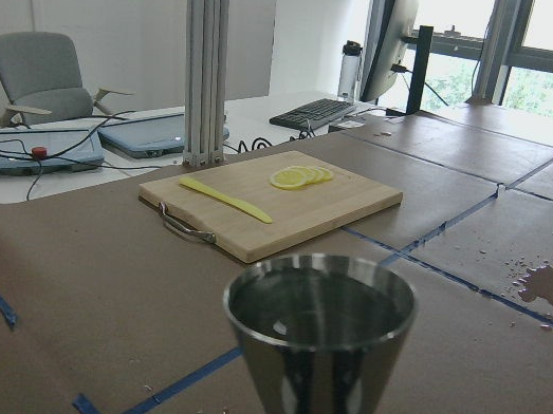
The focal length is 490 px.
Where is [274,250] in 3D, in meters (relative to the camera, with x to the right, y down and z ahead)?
(-0.002, 0.052, 0.586)

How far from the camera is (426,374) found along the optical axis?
16.74 inches

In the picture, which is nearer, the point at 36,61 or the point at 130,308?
the point at 130,308

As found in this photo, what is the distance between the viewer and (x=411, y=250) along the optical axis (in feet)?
2.071

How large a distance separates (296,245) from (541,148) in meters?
0.850

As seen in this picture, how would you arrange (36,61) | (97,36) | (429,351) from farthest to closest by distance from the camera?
(97,36) → (36,61) → (429,351)

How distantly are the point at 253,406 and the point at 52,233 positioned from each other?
34.7 centimetres

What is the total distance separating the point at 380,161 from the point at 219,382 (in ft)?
2.196

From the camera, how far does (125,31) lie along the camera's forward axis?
8.932 feet

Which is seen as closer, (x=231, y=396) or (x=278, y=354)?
(x=278, y=354)

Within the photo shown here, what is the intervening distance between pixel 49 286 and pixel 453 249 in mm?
484

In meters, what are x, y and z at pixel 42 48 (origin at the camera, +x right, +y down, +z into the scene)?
(-0.986, -0.672, 2.075)

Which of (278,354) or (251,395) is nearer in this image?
(278,354)

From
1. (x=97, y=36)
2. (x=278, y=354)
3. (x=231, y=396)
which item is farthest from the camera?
(x=97, y=36)

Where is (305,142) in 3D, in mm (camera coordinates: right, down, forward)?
(60, -137, 1033)

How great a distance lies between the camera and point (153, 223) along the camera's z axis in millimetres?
636

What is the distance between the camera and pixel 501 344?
1.551 feet

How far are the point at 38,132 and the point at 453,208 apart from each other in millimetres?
934

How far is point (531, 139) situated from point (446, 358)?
983mm

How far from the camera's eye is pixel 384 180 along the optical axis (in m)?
0.870

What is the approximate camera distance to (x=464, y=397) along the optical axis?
0.404 m

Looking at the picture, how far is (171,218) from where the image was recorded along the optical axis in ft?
2.046

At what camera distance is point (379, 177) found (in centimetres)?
87.9
